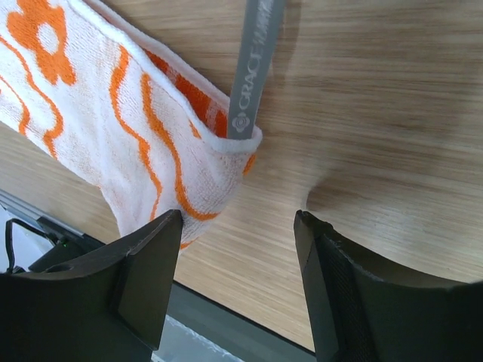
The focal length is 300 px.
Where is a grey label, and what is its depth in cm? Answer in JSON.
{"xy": [264, 14], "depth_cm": 9.8}
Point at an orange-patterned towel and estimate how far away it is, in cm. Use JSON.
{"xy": [94, 90], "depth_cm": 16.4}
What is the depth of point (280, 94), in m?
0.12
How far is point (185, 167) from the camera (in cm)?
14.9
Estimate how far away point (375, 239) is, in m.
0.14
